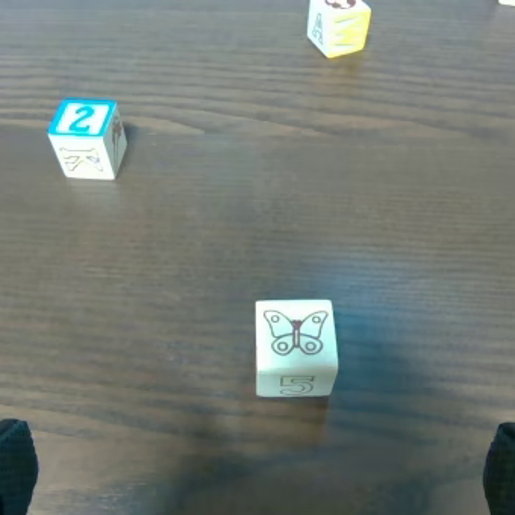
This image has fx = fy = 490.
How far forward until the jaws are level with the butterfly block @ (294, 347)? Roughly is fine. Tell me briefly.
Roughly 8 cm.

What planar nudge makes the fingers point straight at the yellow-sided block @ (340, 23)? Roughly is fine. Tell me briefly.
Shift it 5 cm to the right and 8 cm up.

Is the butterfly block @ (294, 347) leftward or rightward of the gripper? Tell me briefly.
Right, I think.

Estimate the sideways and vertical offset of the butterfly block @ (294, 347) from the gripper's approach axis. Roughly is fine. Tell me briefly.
Shift 1 cm to the right and 3 cm down.

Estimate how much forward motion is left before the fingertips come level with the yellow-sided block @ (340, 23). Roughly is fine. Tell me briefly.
29 cm along the approach axis.

